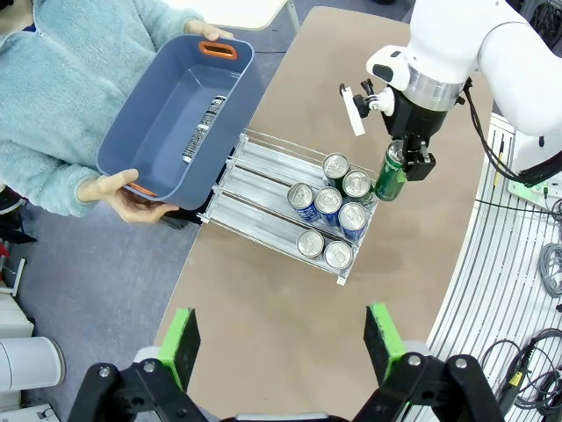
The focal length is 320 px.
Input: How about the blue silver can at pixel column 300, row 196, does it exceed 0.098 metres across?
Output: no
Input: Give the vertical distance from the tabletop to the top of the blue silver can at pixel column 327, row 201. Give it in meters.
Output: ~0.147 metres
